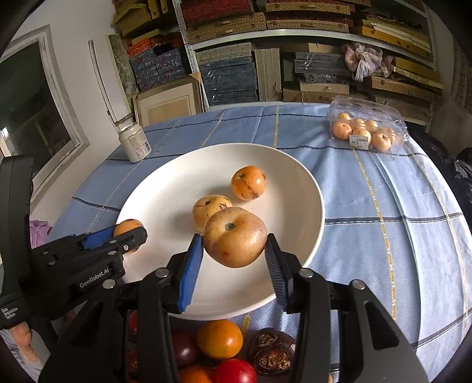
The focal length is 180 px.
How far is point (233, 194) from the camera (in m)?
0.24
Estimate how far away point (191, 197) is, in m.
0.26
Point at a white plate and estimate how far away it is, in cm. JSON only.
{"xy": [291, 206], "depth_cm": 20.6}
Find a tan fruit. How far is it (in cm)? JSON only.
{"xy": [235, 236], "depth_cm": 10.7}
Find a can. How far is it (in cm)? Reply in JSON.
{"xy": [135, 143], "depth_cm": 36.8}
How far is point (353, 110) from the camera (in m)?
0.29
